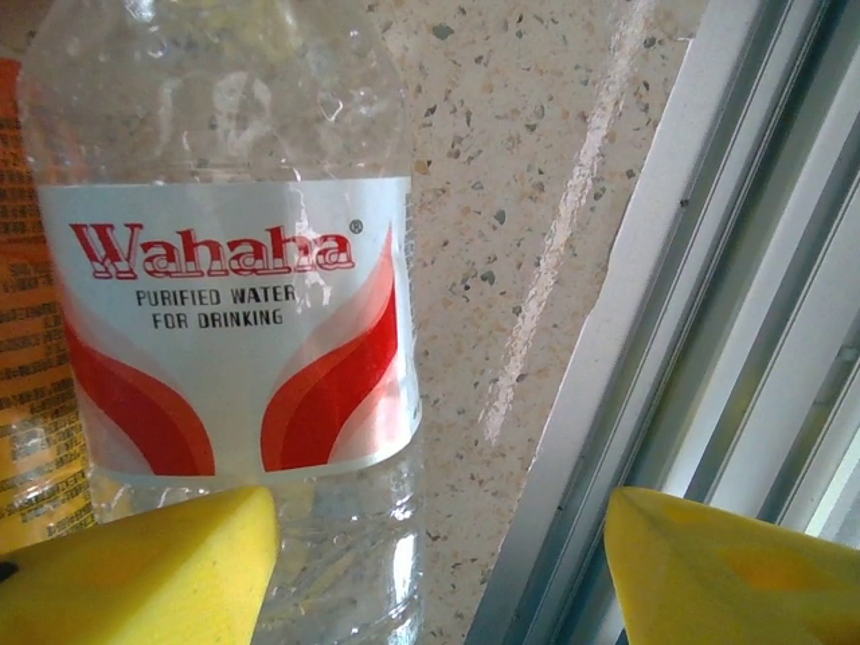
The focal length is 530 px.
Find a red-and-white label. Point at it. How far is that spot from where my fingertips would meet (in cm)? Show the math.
Where the fingertips would meet: pixel (437, 513), depth ≈ 9.3 cm
Red-and-white label: pixel (239, 323), depth ≈ 7.6 cm
Forward = object depth − fingertip depth = 7.6 − 9.3 = -1.7 cm
Right of the fingertips ≈ -2.9 cm
Down from the fingertips ≈ -3.4 cm
Straight-line distance = √(forward² + right² + down²) = √((-1.7)² + (-2.9)² + (-3.4)²) = 4.8 cm
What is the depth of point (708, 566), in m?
0.063
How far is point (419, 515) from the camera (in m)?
0.160
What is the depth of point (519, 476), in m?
0.161
